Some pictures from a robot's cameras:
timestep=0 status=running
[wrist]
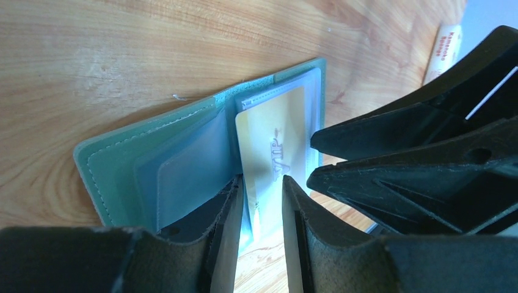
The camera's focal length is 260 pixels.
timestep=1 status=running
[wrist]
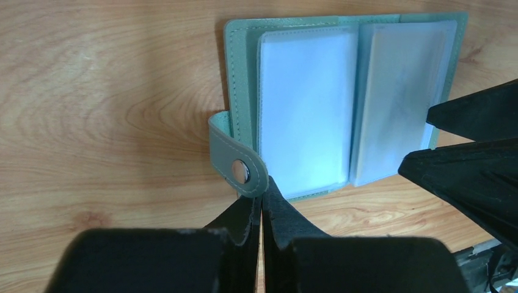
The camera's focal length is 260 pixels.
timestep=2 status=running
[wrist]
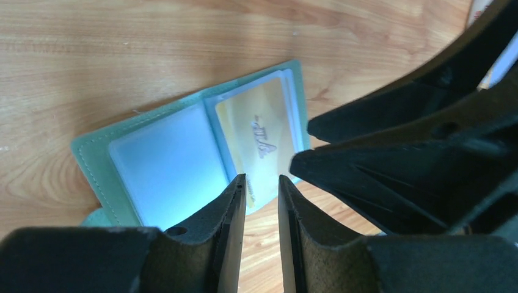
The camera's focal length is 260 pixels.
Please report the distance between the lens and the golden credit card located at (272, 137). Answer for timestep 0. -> approx. 149 mm
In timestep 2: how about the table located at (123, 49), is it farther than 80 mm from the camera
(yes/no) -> yes
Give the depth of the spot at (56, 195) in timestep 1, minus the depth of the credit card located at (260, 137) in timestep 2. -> -73 mm
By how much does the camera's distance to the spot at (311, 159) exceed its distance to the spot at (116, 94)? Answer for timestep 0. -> approx. 97 mm
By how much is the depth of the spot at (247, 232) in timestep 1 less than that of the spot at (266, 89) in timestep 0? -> 67 mm
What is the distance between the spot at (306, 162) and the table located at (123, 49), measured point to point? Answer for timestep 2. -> approx. 113 mm
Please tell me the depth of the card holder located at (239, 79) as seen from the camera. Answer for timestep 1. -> approx. 126 mm
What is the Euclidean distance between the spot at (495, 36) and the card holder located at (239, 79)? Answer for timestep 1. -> approx. 198 mm
